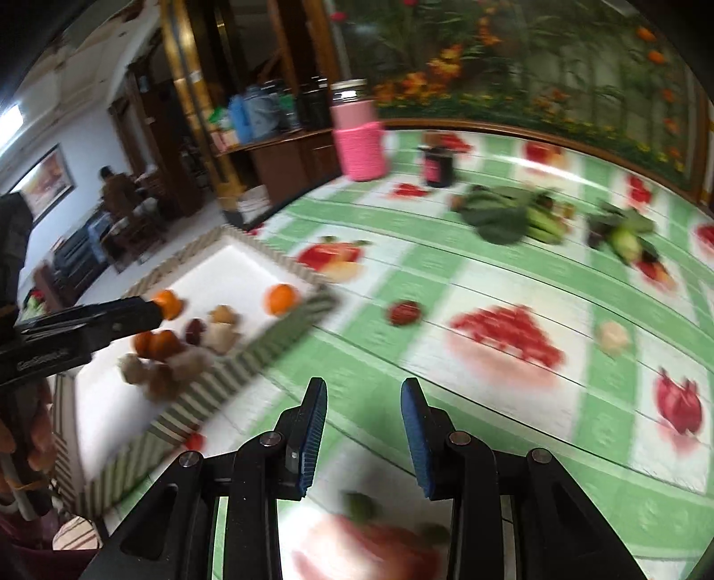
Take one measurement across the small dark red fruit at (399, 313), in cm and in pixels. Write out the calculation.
Physical size ≈ 2.8 cm
Opposite edges: (386, 315), (421, 311)
Size in pixels = √((421 - 386)² + (315 - 311)²) = 35 px
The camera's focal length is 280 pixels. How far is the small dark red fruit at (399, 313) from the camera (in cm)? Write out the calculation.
Distance = focal length · physical size / size in pixels = 280 · 2.8 / 35 = 22.4 cm
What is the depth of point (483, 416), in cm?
15.6
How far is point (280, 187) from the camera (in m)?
1.505
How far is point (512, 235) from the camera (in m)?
0.263
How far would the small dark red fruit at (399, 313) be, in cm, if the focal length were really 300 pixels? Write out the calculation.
Distance = focal length · physical size / size in pixels = 300 · 2.8 / 35 = 24.0 cm
